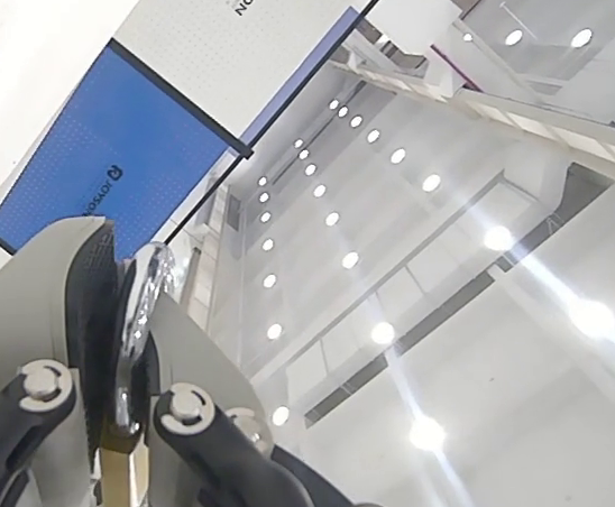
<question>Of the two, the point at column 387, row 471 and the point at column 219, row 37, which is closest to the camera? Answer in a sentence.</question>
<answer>The point at column 219, row 37 is nearer.</answer>
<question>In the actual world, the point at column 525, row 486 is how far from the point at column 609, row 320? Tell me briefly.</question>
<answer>Best guess: 2.56 m.</answer>
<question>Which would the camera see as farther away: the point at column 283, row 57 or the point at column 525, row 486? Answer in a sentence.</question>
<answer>I think the point at column 525, row 486.</answer>
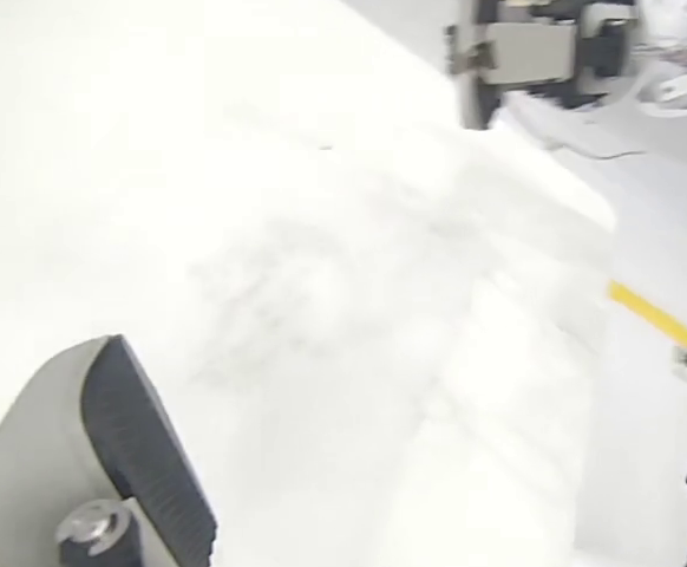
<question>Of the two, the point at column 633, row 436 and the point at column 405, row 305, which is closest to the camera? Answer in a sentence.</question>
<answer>The point at column 405, row 305 is nearer.</answer>
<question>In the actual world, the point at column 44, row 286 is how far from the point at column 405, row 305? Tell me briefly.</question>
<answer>Best guess: 0.21 m.</answer>
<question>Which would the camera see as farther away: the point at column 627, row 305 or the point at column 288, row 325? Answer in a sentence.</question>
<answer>I think the point at column 627, row 305.</answer>
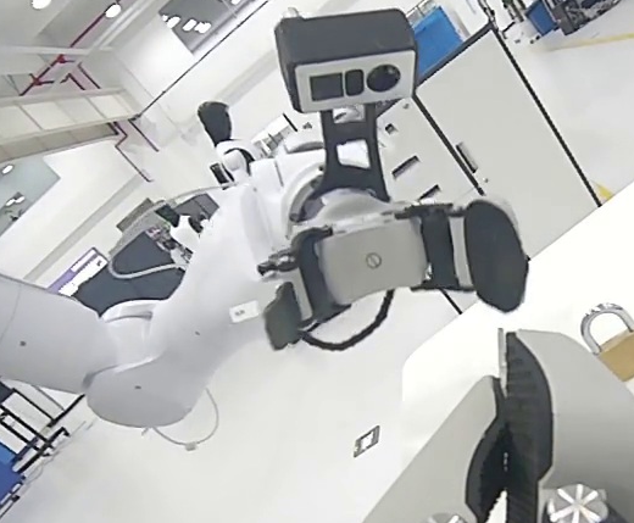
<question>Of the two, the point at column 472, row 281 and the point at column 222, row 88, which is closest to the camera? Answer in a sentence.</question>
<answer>The point at column 472, row 281 is nearer.</answer>
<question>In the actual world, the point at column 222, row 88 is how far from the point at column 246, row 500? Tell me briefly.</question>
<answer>Best guess: 5.16 m.</answer>
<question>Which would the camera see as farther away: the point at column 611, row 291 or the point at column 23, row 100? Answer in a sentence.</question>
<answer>I think the point at column 23, row 100.</answer>
